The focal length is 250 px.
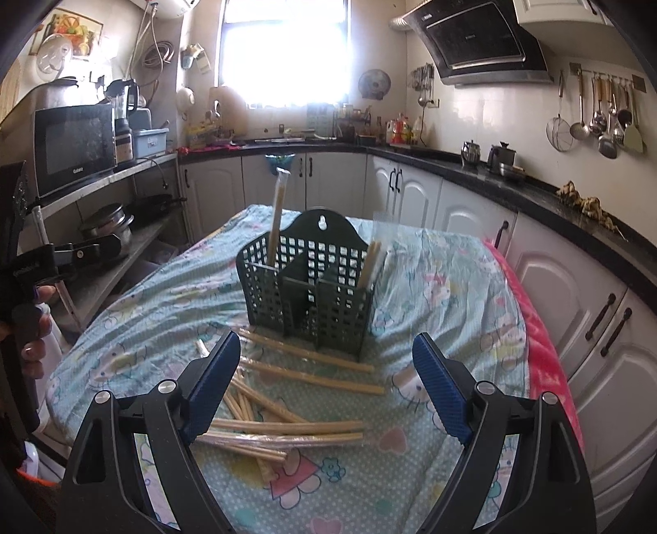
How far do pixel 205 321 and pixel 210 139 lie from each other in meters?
1.775

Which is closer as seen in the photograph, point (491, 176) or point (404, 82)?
point (491, 176)

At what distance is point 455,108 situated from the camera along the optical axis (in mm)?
1291

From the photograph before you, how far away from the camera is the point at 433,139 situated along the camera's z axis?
160.7 cm

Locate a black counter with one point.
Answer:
[534, 193]

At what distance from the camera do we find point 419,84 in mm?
1559

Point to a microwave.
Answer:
(74, 144)

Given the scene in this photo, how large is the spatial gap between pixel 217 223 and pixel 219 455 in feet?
5.294

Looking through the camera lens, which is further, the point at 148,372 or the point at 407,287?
the point at 407,287

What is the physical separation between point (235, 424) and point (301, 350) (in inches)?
5.14

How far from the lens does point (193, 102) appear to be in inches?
55.44

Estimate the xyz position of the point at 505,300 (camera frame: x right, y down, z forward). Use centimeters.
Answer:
(33.8, 5.8, 38.8)

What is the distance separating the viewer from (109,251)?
0.135 metres

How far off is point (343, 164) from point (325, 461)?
1.621 metres

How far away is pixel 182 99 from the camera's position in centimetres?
131.4

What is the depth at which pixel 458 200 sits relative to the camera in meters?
0.795

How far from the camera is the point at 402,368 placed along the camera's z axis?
0.288 m

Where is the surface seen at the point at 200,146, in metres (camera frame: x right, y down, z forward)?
(-0.981, -0.961, 1.623)

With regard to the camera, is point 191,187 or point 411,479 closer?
point 411,479
